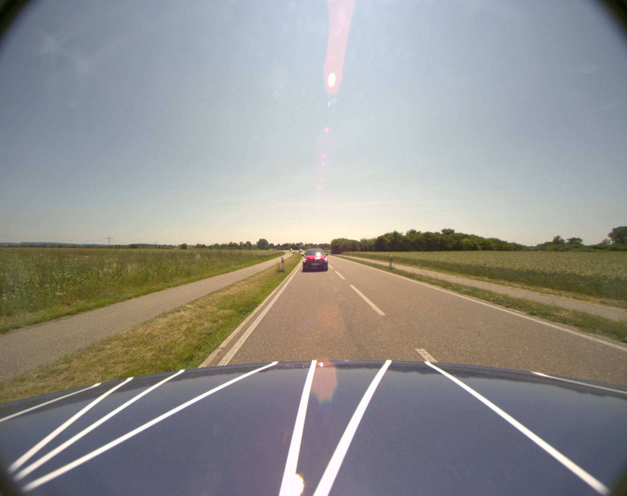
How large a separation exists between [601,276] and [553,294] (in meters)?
1.75

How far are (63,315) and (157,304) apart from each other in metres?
2.35

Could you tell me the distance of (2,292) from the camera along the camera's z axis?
857 centimetres

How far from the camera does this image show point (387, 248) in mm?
72606

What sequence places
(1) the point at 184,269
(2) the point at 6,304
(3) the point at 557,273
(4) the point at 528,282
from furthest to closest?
(1) the point at 184,269 > (4) the point at 528,282 > (3) the point at 557,273 > (2) the point at 6,304

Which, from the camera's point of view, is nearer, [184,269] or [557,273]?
[557,273]

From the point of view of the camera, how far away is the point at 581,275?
9.88 m

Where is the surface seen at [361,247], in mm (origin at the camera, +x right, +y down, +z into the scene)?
(16084, -1005, 75450)

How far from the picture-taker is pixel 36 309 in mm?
6785

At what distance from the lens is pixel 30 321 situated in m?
6.18

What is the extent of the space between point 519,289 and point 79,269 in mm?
22607

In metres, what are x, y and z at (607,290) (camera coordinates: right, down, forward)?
(11.84, 1.61, 8.91)

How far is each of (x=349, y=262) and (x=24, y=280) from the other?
22329mm

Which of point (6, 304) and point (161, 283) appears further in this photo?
point (161, 283)

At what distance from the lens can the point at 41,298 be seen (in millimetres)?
7864

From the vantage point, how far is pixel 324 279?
12.1 m

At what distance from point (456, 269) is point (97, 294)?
22.0 meters

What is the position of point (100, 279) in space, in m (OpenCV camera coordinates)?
(-9.69, 1.29, 9.96)

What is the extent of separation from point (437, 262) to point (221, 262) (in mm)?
21256

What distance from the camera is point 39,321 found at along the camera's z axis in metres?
6.07

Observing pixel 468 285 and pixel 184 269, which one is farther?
pixel 184 269

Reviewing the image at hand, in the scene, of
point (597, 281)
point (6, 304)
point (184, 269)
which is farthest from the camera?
point (184, 269)

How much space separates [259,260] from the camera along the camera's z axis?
114 feet
